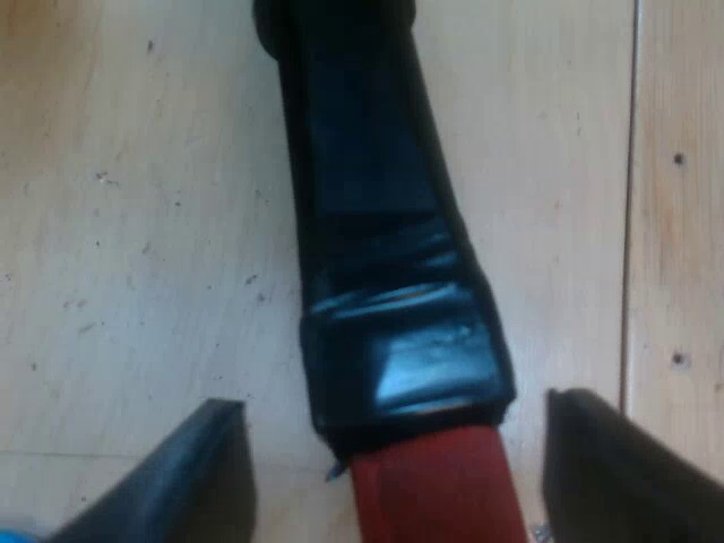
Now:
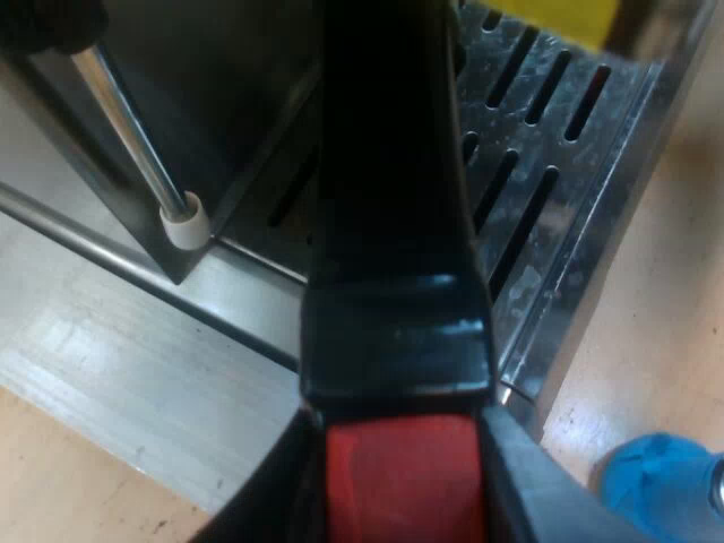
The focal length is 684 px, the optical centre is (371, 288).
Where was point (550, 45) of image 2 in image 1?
out of view
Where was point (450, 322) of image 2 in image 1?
moved
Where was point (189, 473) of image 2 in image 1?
out of view
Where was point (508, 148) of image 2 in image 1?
out of view
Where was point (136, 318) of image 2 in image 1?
out of view
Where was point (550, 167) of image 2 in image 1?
out of view
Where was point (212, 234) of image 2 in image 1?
out of view
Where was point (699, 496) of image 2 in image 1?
out of view
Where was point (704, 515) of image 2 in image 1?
out of view
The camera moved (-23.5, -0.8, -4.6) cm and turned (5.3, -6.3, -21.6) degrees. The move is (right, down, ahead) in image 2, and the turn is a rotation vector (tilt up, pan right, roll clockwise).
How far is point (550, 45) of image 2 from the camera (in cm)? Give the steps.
In image 1: out of view, so can't triangulate
Depth ≈ 26.4 cm
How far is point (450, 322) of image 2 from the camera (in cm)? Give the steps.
In image 1: it moved, so can't triangulate
Depth ≈ 9.1 cm
